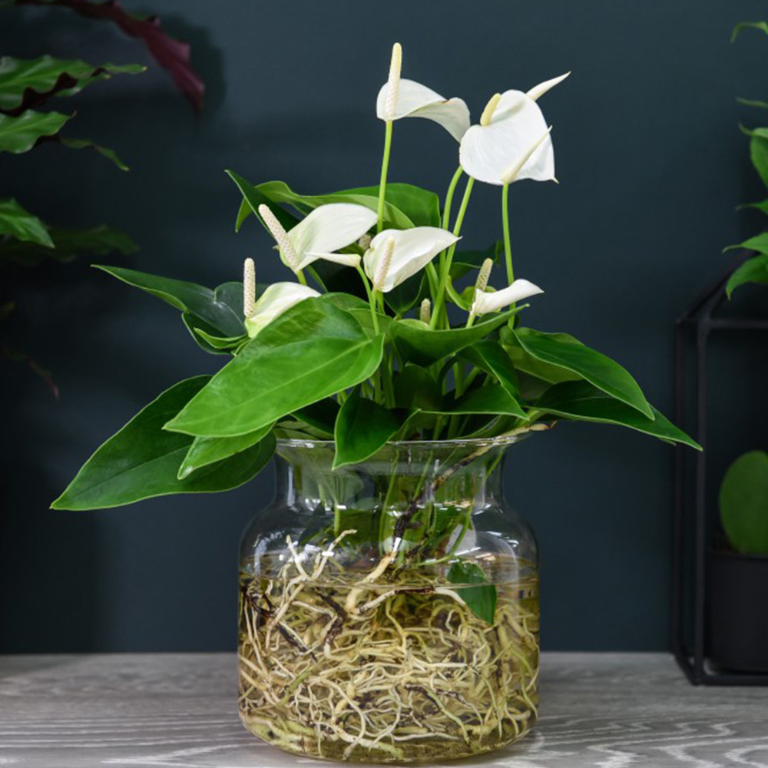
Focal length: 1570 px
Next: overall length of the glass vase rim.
5.8 inches

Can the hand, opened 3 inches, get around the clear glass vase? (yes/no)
no

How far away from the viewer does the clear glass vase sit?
35.3 inches

